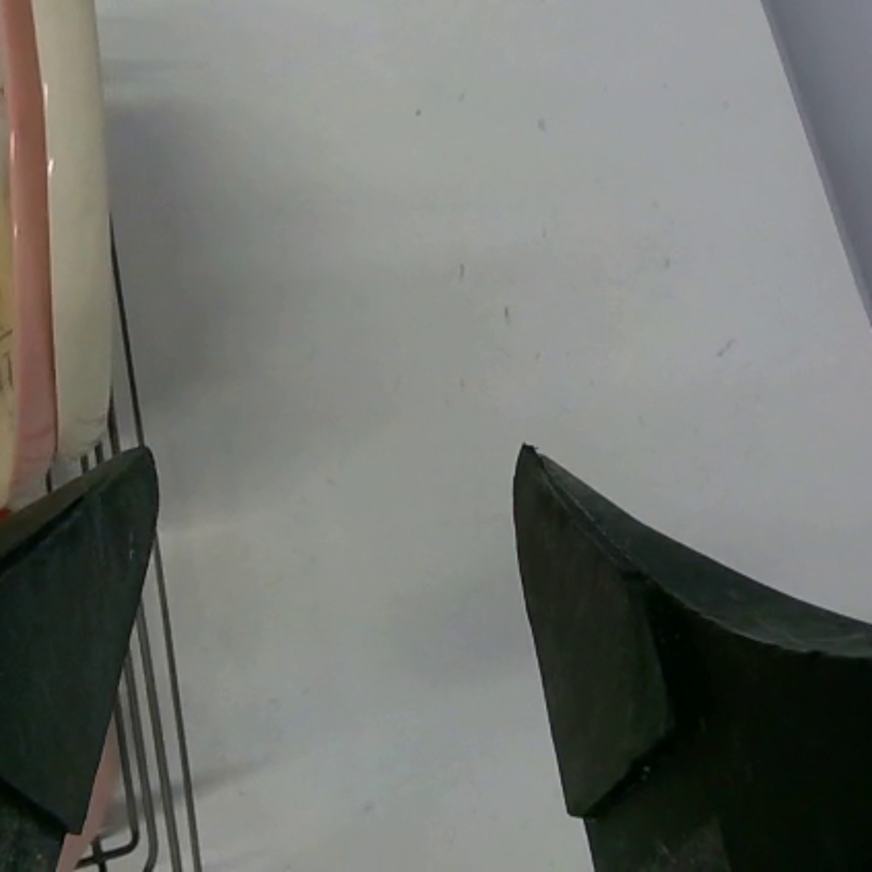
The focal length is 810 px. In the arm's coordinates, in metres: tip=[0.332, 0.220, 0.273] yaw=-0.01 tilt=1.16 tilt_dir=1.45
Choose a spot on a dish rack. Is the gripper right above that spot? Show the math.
Dish rack: pixel (153, 819)
Spot straight below the gripper: (225, 552)
Offset right in the image ≈ -0.026 m
Offset up in the image ≈ -0.118 m
Image right, in the arm's axes = (cos(yaw), sin(yaw)) = (cos(-0.01), sin(-0.01)) = (1.000, -0.010)
Image up, in the arm's axes = (-sin(yaw), cos(yaw)) = (0.010, 1.000)
Move = offset right * image right + offset up * image up = -0.026 * (1.000, -0.010) + (-0.118) * (0.010, 1.000) = (-0.027, -0.118) m
Target = tip + move = (0.332, 0.220) + (-0.027, -0.118) = (0.305, 0.102) m
Distance to move = sqrt((-0.027)^2 + (-0.118)^2) = 0.121 m
Lined up (within 0.02 m)? 0.121 >= 0.02, so no
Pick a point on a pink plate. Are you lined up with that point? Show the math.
Pink plate: pixel (17, 438)
Spot straight below the gripper: (225, 552)
Offset right in the image ≈ -0.073 m
Offset up in the image ≈ 0.023 m
Image right, in the arm's axes = (cos(yaw), sin(yaw)) = (cos(-0.01), sin(-0.01)) = (1.000, -0.010)
Image up, in the arm's axes = (-sin(yaw), cos(yaw)) = (0.010, 1.000)
Move = offset right * image right + offset up * image up = -0.073 * (1.000, -0.010) + 0.023 * (0.010, 1.000) = (-0.073, 0.024) m
Target = tip + move = (0.332, 0.220) + (-0.073, 0.024) = (0.259, 0.244) m
Distance to move = sqrt((-0.073)^2 + 0.024^2) = 0.077 m
Lined up (within 0.02 m)? 0.077 >= 0.02, so no
